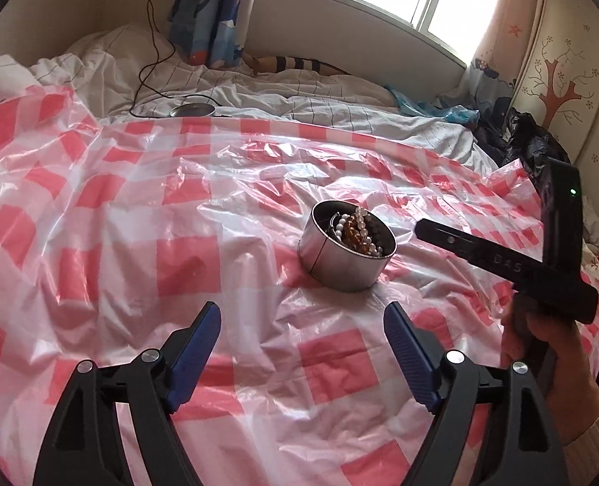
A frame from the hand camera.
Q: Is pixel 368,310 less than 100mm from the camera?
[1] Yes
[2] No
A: 2
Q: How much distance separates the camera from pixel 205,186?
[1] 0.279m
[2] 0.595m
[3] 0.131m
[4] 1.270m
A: 1
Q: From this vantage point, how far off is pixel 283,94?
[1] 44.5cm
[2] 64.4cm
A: 2
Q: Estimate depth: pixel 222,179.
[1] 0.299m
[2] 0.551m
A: 1
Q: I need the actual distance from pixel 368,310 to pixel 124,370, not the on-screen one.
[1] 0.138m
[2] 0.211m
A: 2
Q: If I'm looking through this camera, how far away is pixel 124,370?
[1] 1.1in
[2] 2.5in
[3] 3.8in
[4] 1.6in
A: 2
